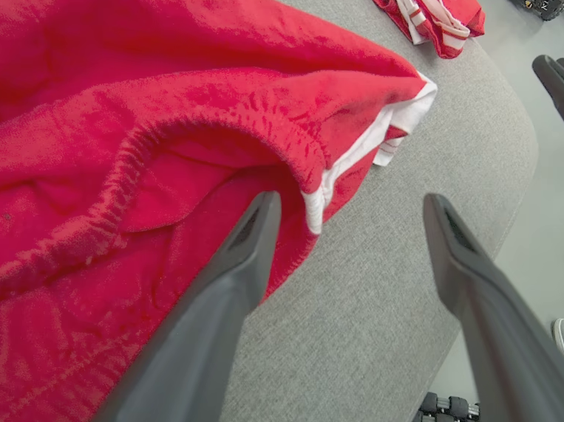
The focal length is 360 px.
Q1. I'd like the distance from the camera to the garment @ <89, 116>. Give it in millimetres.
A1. 124 mm

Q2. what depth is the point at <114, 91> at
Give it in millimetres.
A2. 126 mm

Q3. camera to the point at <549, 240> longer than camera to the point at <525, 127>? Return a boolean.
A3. True

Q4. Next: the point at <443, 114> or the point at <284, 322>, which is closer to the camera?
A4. The point at <284, 322>

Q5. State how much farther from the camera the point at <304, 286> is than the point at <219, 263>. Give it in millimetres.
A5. 90 mm

